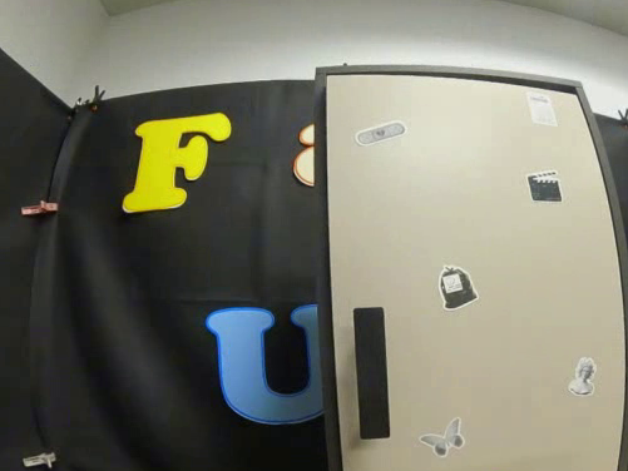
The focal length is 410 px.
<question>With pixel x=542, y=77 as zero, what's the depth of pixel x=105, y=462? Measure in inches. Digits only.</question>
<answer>10.2</answer>
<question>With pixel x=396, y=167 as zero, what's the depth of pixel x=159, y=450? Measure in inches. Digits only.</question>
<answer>12.5</answer>
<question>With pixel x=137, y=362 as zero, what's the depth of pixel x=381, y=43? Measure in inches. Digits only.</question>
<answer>12.5</answer>
